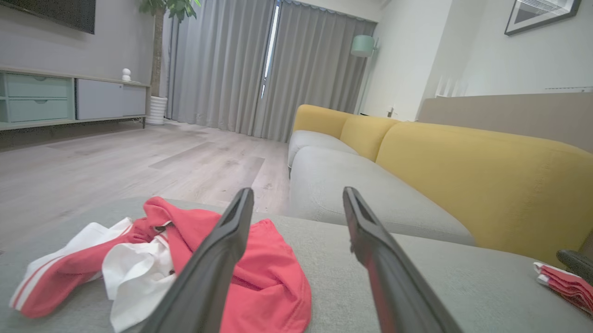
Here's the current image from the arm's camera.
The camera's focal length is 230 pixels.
> Find the distance between the garment near (273, 277) and the camera.
(A) 1.8 ft
(B) 0.9 ft
(C) 0.2 ft
(D) 0.4 ft
B
> Does the surface at (219, 120) lie farther from the camera than the surface at (534, 57)?
(A) No
(B) Yes
B
> What depth does the camera see the surface at (86, 56) at?
(A) 3.7 ft
(B) 19.6 ft
(C) 11.3 ft
(D) 6.5 ft
D
> Can you measure the garment near (273, 277) to the surface at (420, 232)?
(A) 6.1 ft
(B) 1.0 ft
(C) 3.4 ft
(D) 1.9 ft
D
> Okay, how far behind the surface at (420, 232) does the surface at (148, 36) sit?
(A) 11.6 ft
(B) 20.0 ft
(C) 6.7 ft
(D) 3.9 ft
C
> Range to the surface at (310, 257)?
(A) 1.1 ft
(B) 0.3 ft
(C) 2.3 ft
(D) 0.5 ft
A
> In this picture, how far from the camera is the surface at (223, 116)?
(A) 5.4 ft
(B) 11.7 ft
B
> Find the distance between the surface at (219, 120) and the surface at (310, 257).
(A) 8.0 ft
(B) 5.4 ft
(C) 11.9 ft
C
